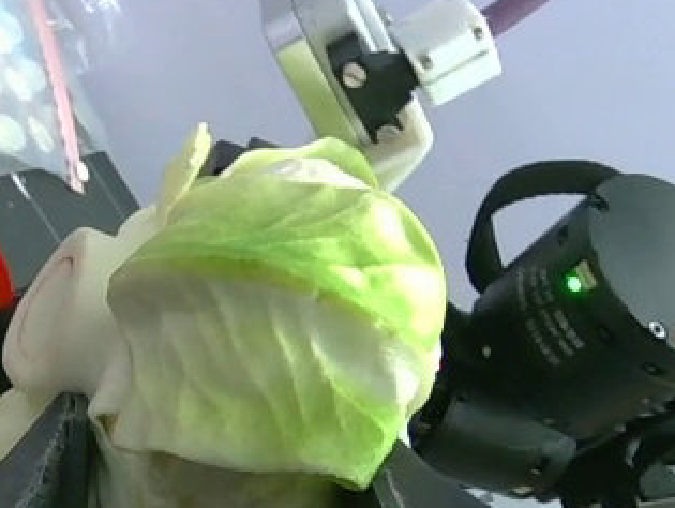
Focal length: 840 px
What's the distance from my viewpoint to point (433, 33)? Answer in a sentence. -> Point (433, 33) has a depth from the camera of 21.0 cm.
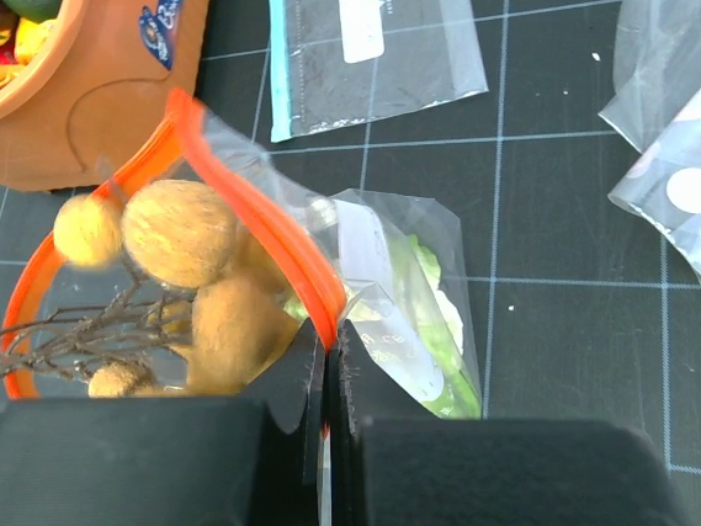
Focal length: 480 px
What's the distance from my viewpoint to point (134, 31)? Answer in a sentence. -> Point (134, 31) has a depth from the camera of 36.0 cm.
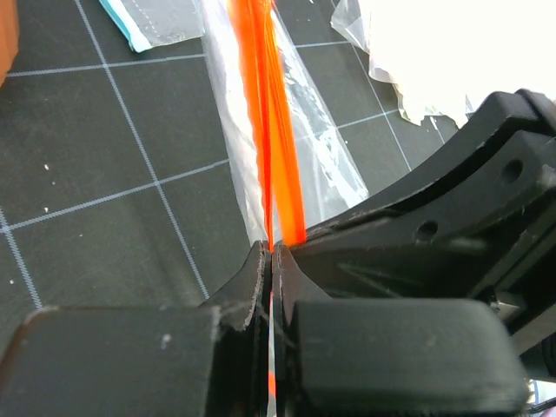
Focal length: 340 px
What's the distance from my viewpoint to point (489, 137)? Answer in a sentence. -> Point (489, 137) has a depth from the camera of 11.5 cm.
